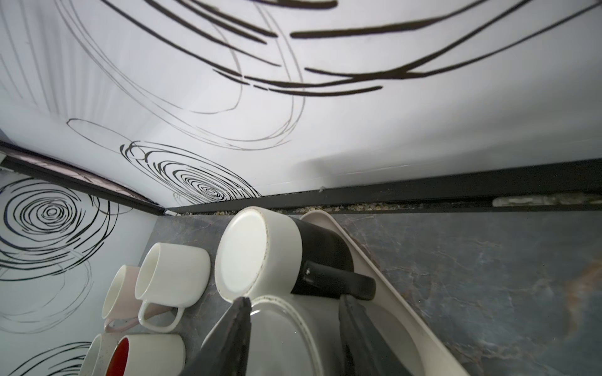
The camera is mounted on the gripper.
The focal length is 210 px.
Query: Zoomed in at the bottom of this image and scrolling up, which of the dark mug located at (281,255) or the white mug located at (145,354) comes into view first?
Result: the white mug
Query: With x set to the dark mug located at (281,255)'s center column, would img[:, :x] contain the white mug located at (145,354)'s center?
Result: yes
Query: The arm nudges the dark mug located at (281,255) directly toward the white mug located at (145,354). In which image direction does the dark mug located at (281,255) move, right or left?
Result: left
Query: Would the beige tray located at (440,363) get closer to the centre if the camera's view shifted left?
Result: no
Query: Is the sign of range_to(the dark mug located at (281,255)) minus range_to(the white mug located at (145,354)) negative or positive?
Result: negative
